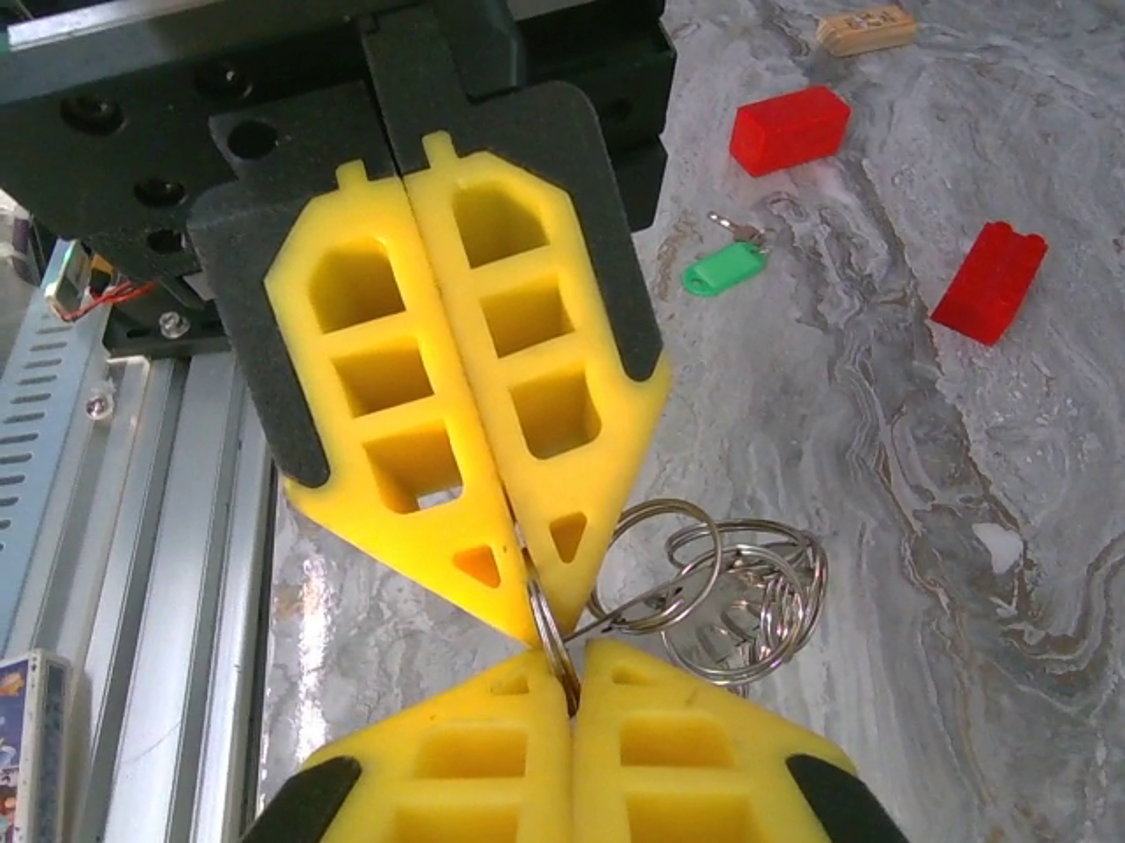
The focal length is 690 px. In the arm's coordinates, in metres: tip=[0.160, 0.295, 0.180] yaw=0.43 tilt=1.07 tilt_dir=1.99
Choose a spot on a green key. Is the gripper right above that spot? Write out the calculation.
Green key: pixel (725, 267)
Spot straight below the gripper: (563, 818)
Gap right in the picture ≈ 0.086 m
Gap up in the picture ≈ 0.249 m
Picture right, in the arm's axes = (cos(yaw), sin(yaw)) = (cos(0.43), sin(0.43)) = (0.909, 0.417)
Picture up, in the arm's axes = (-sin(yaw), cos(yaw)) = (-0.417, 0.909)
Move = gap right × picture right + gap up × picture up = 0.086 × (0.909, 0.417) + 0.249 × (-0.417, 0.909) = (-0.026, 0.262) m
Target = tip + move = (0.160, 0.295) + (-0.026, 0.262) = (0.134, 0.557) m
Distance to move = √((-0.026)² + 0.262²) = 0.263 m
Lined up (within 0.02 m)? 0.263 ≥ 0.02, so no
